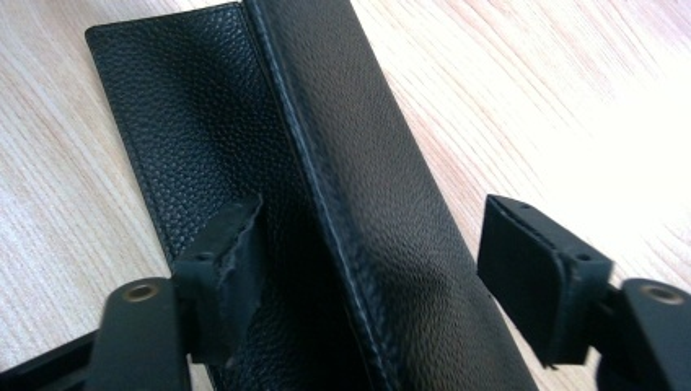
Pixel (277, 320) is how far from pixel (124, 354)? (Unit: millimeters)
53 mm
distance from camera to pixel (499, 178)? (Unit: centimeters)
16.3 cm
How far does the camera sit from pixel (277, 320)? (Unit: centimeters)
9.8 cm
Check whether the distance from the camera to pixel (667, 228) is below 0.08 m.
no
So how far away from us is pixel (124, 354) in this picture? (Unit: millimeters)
47 mm
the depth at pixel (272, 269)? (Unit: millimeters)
100 mm
